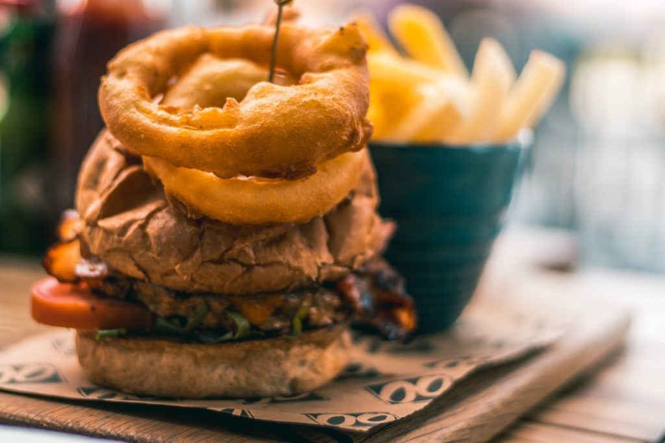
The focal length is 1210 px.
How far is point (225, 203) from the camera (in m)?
0.44
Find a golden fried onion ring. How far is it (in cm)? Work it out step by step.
Pixel: (249, 120)
Endpoints: (101, 103), (368, 99)
Size in pixels = sqrt((368 - 101)**2 + (103 - 99)**2) = 267 px
Actual size ~ 9.8 cm
Distance = focal length * actual size / size in pixels = 1210 * 9.8 / 267 = 44.4 cm
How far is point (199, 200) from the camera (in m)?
0.45
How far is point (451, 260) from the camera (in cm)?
59.8
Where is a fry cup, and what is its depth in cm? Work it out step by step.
Pixel: (444, 217)
Endpoints: (430, 331), (452, 145)
Size in pixels = sqrt((452 - 430)**2 + (331 - 145)**2) = 187 px
Actual size ~ 9.2 cm
Distance = focal length * actual size / size in pixels = 1210 * 9.2 / 187 = 59.5 cm
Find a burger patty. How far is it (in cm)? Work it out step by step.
Pixel: (247, 306)
Endpoints: (133, 296), (349, 312)
Size in pixels = sqrt((349 - 133)**2 + (312 - 296)**2) = 217 px
Actual size ~ 8.3 cm
Distance = focal length * actual size / size in pixels = 1210 * 8.3 / 217 = 46.3 cm
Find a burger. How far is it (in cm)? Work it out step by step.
Pixel: (210, 264)
Endpoints: (204, 396), (237, 30)
Size in pixels = sqrt((237 - 204)**2 + (396 - 30)**2) = 367 px
Actual size ~ 14.3 cm
Distance = focal length * actual size / size in pixels = 1210 * 14.3 / 367 = 47.1 cm
